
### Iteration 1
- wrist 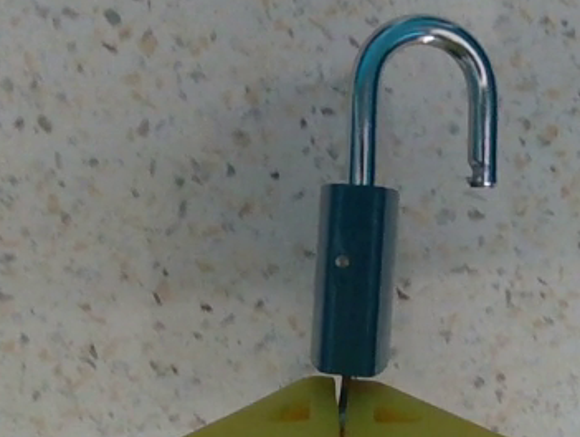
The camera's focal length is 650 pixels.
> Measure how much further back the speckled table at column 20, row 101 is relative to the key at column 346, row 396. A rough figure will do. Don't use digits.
forty-two millimetres
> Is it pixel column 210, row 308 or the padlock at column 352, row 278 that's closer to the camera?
the padlock at column 352, row 278
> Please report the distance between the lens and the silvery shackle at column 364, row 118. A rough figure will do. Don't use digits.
eighty-one millimetres
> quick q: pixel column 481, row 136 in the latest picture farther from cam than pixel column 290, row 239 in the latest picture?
no
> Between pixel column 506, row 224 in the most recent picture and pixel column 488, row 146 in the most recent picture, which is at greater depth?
pixel column 506, row 224 in the most recent picture

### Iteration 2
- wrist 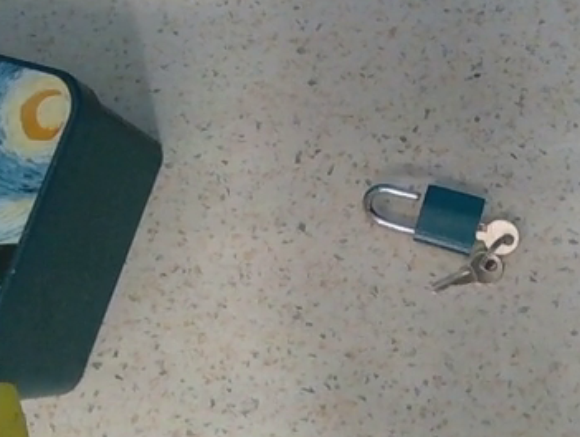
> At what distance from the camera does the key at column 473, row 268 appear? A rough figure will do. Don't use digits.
two hundred sixty-five millimetres
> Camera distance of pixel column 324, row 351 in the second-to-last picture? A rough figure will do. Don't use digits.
eighty-one millimetres
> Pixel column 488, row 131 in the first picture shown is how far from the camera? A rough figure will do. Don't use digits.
ninety-two millimetres
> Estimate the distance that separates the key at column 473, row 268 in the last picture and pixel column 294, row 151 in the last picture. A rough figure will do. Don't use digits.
ninety-four millimetres
